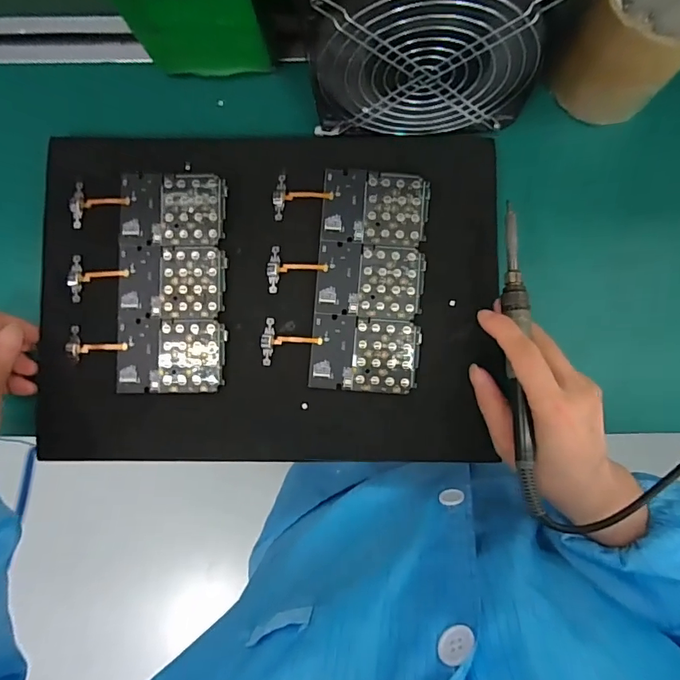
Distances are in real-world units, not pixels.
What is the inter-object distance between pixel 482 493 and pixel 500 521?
0.131ft

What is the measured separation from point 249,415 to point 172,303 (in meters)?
0.103

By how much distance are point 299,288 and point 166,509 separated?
1.557 ft

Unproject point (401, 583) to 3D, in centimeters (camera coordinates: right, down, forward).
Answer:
(3.8, 14.8, 27.0)

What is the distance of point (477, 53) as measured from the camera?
0.266 metres

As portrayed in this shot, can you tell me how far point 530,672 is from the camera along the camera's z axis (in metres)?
0.201

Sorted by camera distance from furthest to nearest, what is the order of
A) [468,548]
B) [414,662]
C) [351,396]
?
1. [351,396]
2. [468,548]
3. [414,662]

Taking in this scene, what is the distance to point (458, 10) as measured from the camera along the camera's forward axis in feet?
0.803

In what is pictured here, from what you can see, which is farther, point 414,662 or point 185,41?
point 185,41

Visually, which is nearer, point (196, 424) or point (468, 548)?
point (468, 548)

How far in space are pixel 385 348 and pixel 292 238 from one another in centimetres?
11.1

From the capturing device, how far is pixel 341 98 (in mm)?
310

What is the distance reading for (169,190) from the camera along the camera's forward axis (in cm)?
35.8

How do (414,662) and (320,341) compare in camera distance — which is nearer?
(414,662)

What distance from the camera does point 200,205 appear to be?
1.163 ft

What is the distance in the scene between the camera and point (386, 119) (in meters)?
0.334

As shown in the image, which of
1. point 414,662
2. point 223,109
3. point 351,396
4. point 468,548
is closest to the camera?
point 414,662

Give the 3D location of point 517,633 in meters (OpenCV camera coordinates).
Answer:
(0.090, 0.148, 0.219)

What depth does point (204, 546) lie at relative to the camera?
0.667 m

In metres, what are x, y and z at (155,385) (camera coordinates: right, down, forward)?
(-0.137, 0.034, 0.348)

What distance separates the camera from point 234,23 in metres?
0.321

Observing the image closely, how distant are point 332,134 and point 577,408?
10.57 inches

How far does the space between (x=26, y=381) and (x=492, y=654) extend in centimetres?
36.2
